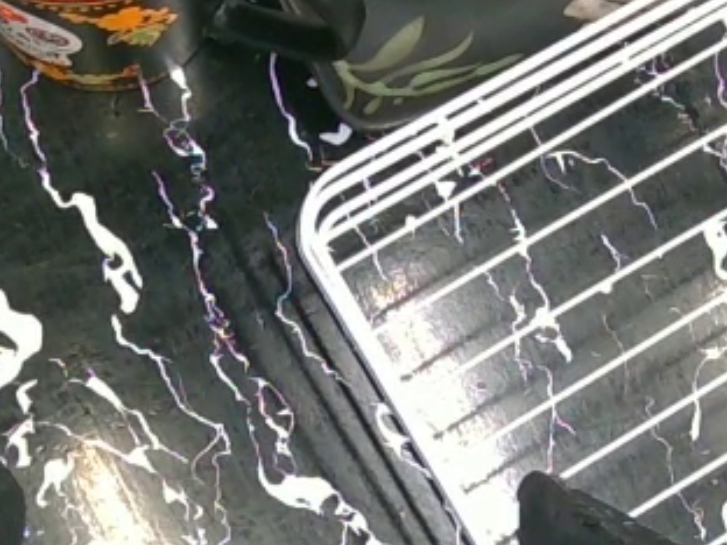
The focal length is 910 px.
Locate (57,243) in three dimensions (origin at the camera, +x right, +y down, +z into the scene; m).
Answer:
(-0.125, -0.012, 0.364)

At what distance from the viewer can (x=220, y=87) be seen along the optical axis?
14.99 inches

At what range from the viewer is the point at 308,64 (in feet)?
1.193

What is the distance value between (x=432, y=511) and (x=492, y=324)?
0.084m

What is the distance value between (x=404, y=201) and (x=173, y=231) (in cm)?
9.8

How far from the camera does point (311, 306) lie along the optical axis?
0.382 m

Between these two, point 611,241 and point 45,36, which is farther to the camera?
point 611,241

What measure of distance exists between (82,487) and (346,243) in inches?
5.89

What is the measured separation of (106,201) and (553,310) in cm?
19.5

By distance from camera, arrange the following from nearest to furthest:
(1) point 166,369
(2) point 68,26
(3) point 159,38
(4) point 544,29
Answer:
(2) point 68,26 < (3) point 159,38 < (1) point 166,369 < (4) point 544,29

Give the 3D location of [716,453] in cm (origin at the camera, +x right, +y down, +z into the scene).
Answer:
(15.6, 8.1, 41.1)

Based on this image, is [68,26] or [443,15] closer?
[68,26]

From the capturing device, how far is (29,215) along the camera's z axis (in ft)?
1.192

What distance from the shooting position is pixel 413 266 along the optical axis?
0.391 m

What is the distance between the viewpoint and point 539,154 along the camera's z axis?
404 millimetres

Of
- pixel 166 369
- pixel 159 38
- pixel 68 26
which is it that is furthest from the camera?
pixel 166 369

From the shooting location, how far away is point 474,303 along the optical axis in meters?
0.394

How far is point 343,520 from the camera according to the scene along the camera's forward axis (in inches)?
14.92

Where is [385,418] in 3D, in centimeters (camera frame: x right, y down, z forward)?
(0.9, 6.2, 38.5)

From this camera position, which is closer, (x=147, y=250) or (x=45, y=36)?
(x=45, y=36)

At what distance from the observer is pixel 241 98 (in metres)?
0.382

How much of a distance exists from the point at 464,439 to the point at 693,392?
0.105 meters

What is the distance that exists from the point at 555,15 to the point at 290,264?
0.150 meters
